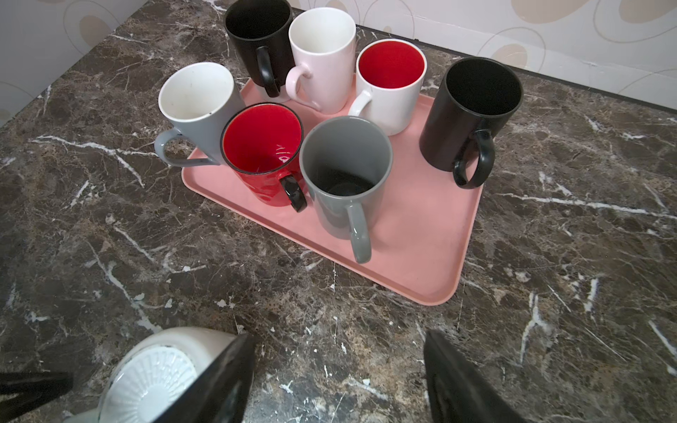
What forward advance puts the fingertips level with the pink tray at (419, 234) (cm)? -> approximately 18.5 cm
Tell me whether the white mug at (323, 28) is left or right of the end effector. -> left
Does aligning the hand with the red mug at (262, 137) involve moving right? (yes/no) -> no
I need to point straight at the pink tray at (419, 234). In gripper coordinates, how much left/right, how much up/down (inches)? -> right: 3.9 in and down: 2.6 in
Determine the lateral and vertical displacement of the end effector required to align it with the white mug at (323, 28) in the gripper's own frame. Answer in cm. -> left: 2.2 cm and up: 14.7 cm
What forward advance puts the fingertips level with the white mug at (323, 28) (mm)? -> approximately 308 mm
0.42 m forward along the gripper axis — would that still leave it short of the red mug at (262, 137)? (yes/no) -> no
